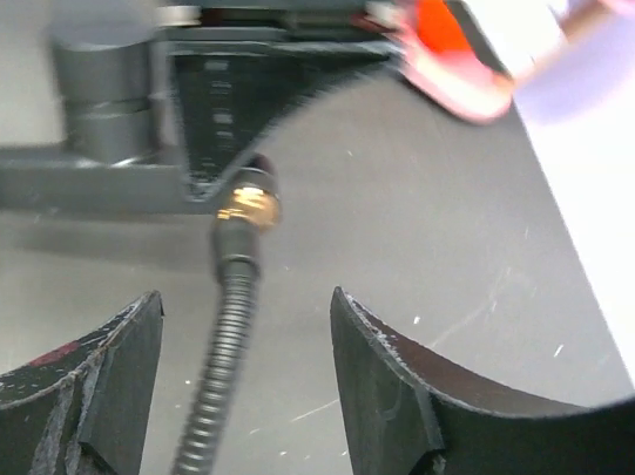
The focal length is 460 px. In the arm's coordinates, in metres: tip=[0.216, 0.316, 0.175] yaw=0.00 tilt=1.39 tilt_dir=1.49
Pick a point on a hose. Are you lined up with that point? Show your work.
Hose: at (225, 346)
Spot straight below the gripper: (218, 329)
Offset right in the image ≈ 0.003 m
Offset up in the image ≈ -0.006 m
Image right, in the arm's axes = (cos(yaw), sin(yaw)) = (cos(0.00), sin(0.00)) = (1.000, 0.000)
Image up, in the arm's axes = (-sin(yaw), cos(yaw)) = (0.000, 1.000)
Move = offset right × image right + offset up × image up = 0.003 × (1.000, 0.000) + (-0.006) × (0.000, 1.000) = (0.003, -0.006) m
Goal = tip + move = (0.216, 0.316) + (0.003, -0.006) = (0.219, 0.310) m
Distance to move = √(0.003² + (-0.006)²) = 0.007 m
Lined up (within 0.02 m)? 0.007 < 0.02, so yes
